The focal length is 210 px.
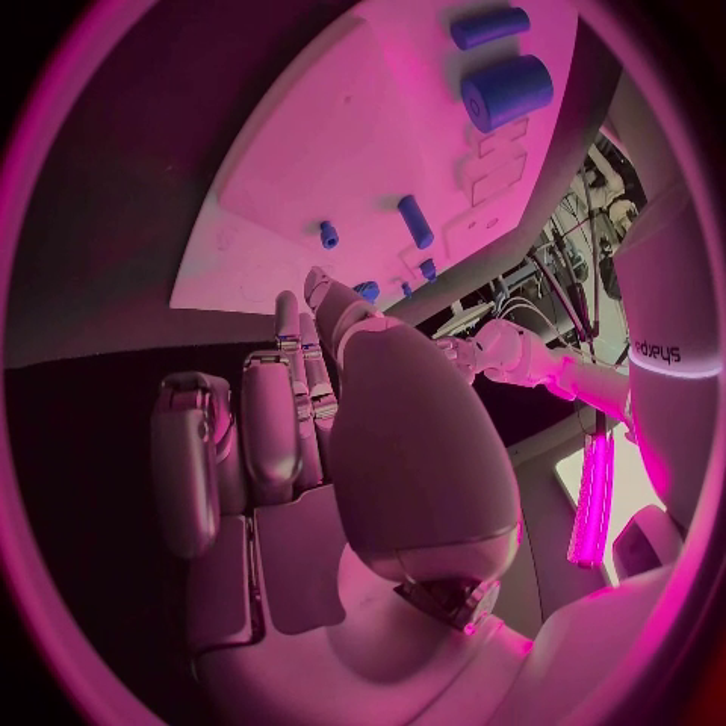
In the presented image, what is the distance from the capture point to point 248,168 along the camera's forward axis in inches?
3.28

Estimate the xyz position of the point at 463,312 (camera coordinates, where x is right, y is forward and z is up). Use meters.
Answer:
(0.907, 1.597, 0.342)

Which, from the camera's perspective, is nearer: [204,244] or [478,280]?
[204,244]

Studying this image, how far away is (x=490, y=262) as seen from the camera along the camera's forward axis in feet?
1.50

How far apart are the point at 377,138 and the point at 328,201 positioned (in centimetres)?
5.1

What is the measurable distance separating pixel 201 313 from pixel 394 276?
272mm

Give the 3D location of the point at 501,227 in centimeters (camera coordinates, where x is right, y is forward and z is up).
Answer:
(25.4, 27.9, 19.0)

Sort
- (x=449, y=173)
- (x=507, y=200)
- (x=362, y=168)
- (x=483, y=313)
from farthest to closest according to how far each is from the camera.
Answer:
1. (x=483, y=313)
2. (x=507, y=200)
3. (x=449, y=173)
4. (x=362, y=168)

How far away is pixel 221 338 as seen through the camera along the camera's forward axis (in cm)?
25.2

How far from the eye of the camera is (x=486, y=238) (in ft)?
0.97

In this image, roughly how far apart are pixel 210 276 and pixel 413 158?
190 mm

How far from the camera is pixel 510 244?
38.9 cm

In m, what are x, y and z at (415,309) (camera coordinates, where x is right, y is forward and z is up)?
(0.165, 0.567, 0.122)

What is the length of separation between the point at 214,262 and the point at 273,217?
0.07 m

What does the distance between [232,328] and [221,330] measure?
0.01m

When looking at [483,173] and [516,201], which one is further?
[516,201]

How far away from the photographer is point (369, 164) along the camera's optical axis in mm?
118

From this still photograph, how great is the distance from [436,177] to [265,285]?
19.4 centimetres

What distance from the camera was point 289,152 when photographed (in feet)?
0.28

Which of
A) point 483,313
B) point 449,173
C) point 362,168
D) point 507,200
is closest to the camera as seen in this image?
point 362,168

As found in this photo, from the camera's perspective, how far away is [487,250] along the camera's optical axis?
0.37 m

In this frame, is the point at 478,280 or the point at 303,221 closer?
the point at 303,221

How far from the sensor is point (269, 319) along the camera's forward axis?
0.28m
